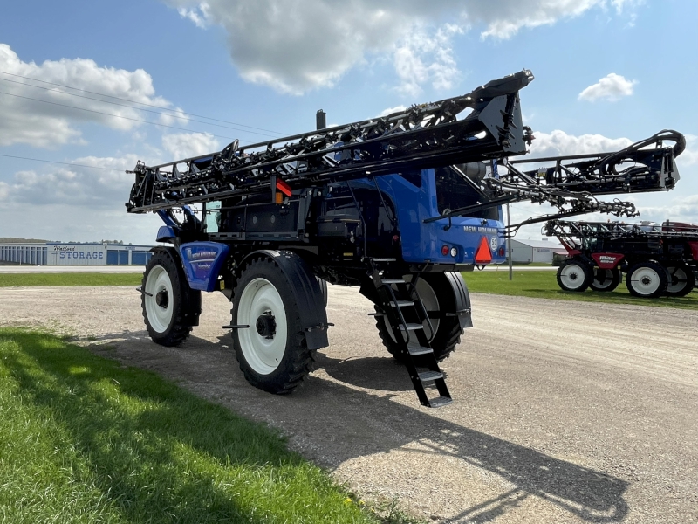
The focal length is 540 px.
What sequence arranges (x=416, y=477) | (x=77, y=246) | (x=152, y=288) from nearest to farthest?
1. (x=416, y=477)
2. (x=152, y=288)
3. (x=77, y=246)

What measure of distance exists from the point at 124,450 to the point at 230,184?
13.8ft

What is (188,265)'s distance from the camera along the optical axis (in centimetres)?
782

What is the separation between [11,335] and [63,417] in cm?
509

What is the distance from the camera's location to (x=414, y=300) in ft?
18.8

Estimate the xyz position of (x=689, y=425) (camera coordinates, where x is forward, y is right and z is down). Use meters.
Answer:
(5.02, 3.17, 1.52)

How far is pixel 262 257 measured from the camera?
6.16m

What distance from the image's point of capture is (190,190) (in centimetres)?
803

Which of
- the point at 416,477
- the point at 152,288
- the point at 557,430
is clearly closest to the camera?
the point at 416,477

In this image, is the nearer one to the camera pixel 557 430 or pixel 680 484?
pixel 680 484

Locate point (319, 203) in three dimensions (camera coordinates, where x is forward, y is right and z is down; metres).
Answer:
(6.35, -0.34, -0.68)

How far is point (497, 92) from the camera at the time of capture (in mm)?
4191

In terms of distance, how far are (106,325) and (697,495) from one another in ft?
32.2

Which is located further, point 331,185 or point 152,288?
point 152,288

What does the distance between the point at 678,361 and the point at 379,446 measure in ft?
19.5

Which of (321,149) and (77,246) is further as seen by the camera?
(77,246)

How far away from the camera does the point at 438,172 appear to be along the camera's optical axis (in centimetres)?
598

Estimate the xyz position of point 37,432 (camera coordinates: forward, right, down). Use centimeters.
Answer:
(383, -221, 121)

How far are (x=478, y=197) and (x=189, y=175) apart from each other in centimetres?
427

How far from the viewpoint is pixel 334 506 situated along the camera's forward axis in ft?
10.3

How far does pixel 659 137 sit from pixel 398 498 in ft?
15.8

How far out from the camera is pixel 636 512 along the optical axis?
10.9 feet

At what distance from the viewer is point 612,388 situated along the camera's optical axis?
6.39 m
